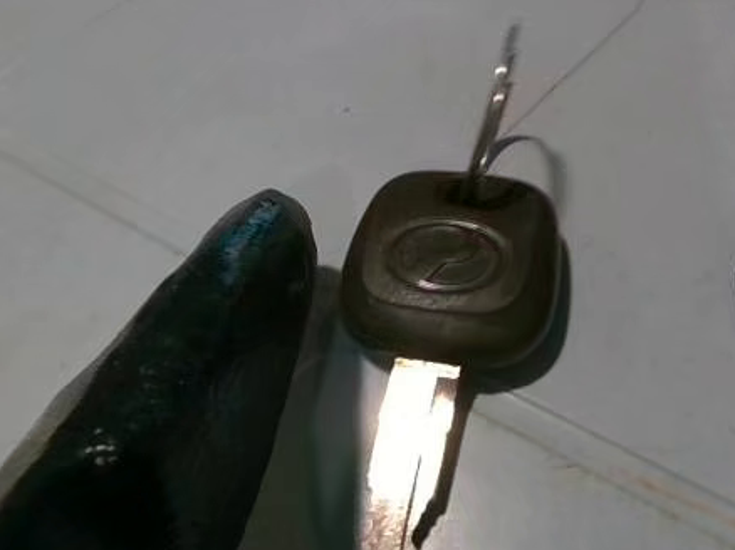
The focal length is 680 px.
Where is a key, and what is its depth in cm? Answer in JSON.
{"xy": [450, 279], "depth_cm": 9.6}
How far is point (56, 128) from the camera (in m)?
0.139
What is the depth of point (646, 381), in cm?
9.6
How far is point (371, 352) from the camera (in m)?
0.100
